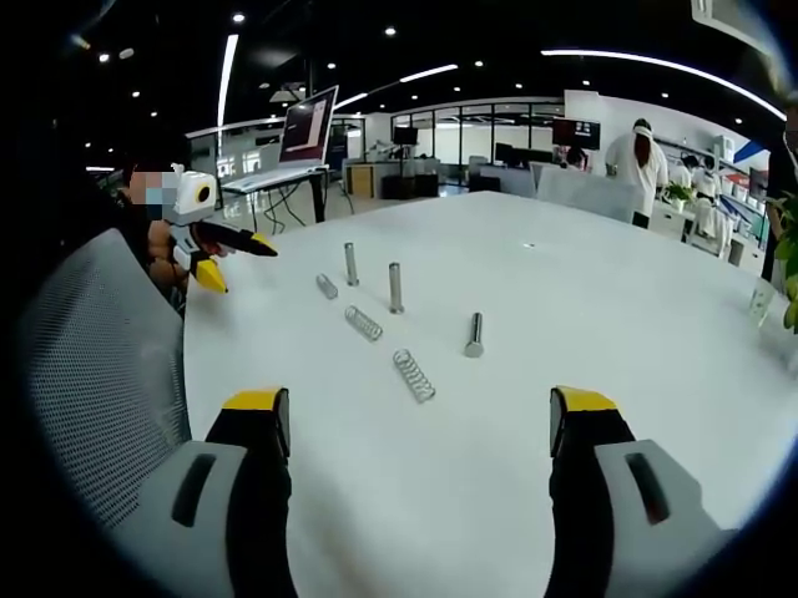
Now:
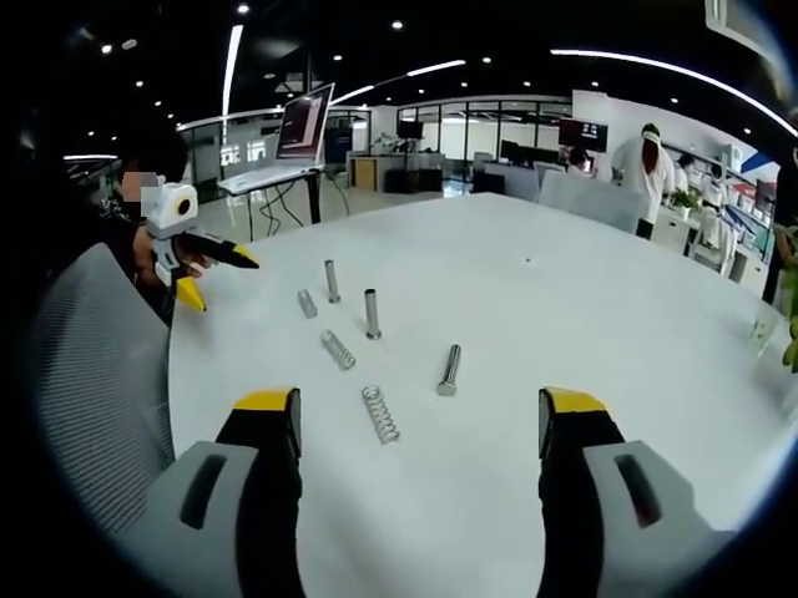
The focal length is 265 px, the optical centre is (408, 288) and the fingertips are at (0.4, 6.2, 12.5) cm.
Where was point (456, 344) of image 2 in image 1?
[478, 312]
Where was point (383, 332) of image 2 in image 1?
[405, 307]
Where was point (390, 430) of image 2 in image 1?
[426, 388]
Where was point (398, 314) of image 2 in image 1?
[417, 292]
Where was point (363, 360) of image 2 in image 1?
[390, 331]
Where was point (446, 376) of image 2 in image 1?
[473, 338]
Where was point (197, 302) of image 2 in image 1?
[219, 283]
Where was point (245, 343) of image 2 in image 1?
[266, 323]
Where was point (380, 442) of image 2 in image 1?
[416, 402]
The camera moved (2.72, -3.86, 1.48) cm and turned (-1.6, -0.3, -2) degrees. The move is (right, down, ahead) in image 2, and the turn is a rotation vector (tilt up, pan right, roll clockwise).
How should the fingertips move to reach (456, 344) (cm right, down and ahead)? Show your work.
Same point in image 1: (478, 312)
Lens distortion: small
Corrected for the turn = (478, 312) rotated by (1.6, 0.3, 2) degrees = (479, 307)
Shift in y = 307 - 344 = -37 px
Pixels from centre = 307 - 288 = 19 px
Depth = (focal length * move down - pixels from centre * move ahead) / shift = (265 * (-3.86) - 19 * 1.48) / (-37) = (-1022.9 - 28.12) / (-37) = -1051.02 / (-37) = 28.4 cm
Right of the camera: about 5.3 cm
Down from the camera: about 6.2 cm
From the fingertips = (right, down, depth) - fingertips = (5.3, 6.2, 28.4) - (0.4, 6.2, 12.5) = (4.9, 0.0, 15.9) cm
Would the fingertips close on that exact spot? no
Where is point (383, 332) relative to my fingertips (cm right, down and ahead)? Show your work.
Same point in image 1: (405, 307)
Lens distortion: small
Corrected for the turn = (405, 307) rotated by (1.6, 0.3, 2) degrees = (406, 299)
Shift in y = 299 - 332 = -33 px
Pixels from centre = 299 - 288 = 11 px
Depth = (focal length * move down - pixels from centre * move ahead) / shift = (265 * (-3.86) - 11 * 1.48) / (-33) = (-1022.9 - 16.28) / (-33) = -1039.18 / (-33) = 31.5 cm
Right of the camera = (x - centre x) * depth / focal length = (383 - 408) * 31.5 / 265 = -3.0 cm
Down from the camera = (y - centre y) * depth / focal length = (332 - 288) * 31.5 / 265 = 5.2 cm
From the fingertips = (right, down, depth) - fingertips = (-3.0, 5.2, 31.5) - (0.4, 6.2, 12.5) = (-3.4, -1.0, 19.0) cm
Would the fingertips close on that exact spot? no
